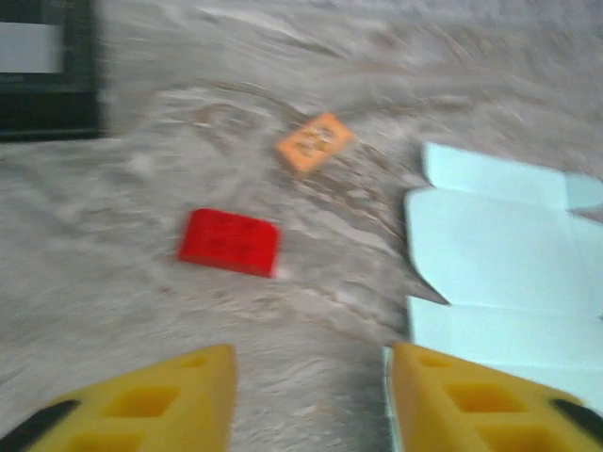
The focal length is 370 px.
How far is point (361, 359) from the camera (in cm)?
23.8
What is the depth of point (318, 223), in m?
0.271
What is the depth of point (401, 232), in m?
0.288
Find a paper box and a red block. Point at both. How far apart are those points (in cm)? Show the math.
Paper box: pixel (499, 255), depth ≈ 30.4 cm
Red block: pixel (228, 241), depth ≈ 22.7 cm
Offset in the image plane ≈ 20.8 cm
Depth offset = 30.4 − 22.7 = 7.7 cm
Total distance = √(offset in the image plane² + depth offset²) = √(20.8² + 7.7²) = 22.2 cm
